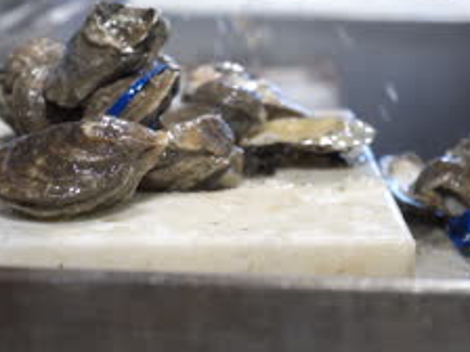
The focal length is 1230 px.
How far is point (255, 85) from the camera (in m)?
1.356
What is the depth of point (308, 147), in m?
1.280
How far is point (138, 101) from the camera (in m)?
1.200
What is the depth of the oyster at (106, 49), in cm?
120.8
